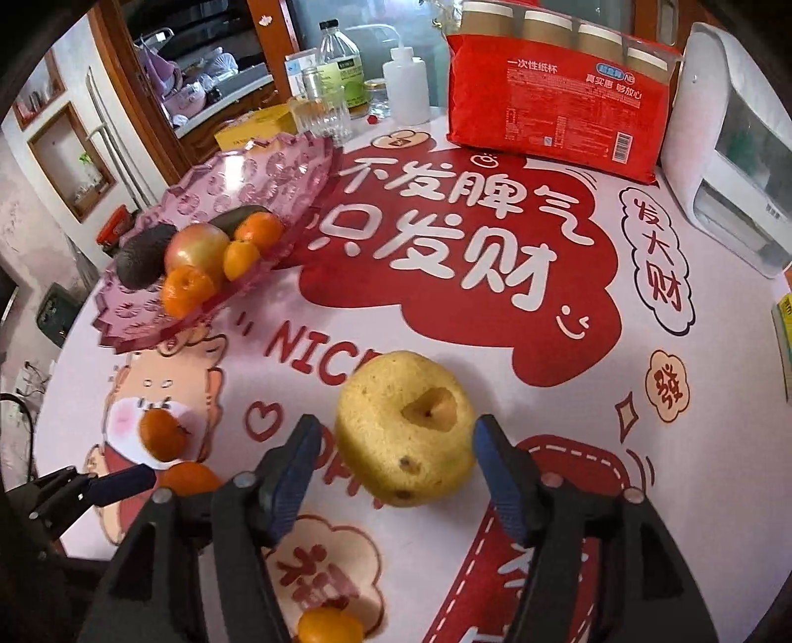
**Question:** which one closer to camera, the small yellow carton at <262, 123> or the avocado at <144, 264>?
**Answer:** avocado

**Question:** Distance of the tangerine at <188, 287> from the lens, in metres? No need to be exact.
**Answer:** 0.17

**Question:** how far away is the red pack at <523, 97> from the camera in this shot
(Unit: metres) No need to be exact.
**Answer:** 0.23

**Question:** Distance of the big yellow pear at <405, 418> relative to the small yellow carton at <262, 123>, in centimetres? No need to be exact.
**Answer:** 53

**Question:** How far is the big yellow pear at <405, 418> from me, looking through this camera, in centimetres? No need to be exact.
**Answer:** 12

